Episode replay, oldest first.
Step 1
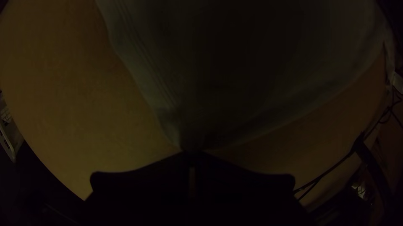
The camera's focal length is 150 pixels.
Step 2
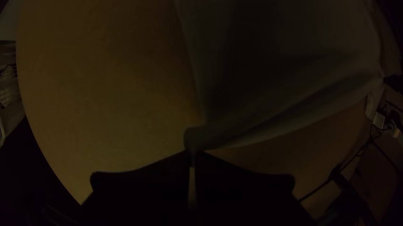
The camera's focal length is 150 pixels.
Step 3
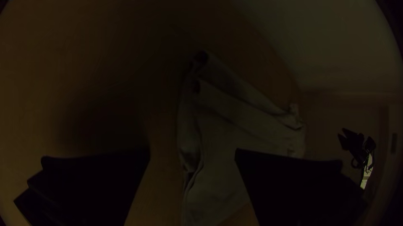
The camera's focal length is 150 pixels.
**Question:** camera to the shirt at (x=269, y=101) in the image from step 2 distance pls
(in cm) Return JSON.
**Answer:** {"answer_cm": 12.9}

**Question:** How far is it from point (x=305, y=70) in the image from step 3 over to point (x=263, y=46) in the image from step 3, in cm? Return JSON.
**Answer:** {"answer_cm": 43.8}

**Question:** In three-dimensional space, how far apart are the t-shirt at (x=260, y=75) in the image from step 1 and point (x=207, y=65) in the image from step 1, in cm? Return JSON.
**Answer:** {"answer_cm": 3.3}

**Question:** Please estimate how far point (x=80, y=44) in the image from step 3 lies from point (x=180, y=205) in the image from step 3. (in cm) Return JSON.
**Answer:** {"answer_cm": 18.0}

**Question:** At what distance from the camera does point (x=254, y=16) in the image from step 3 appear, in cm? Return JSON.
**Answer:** {"answer_cm": 26.9}

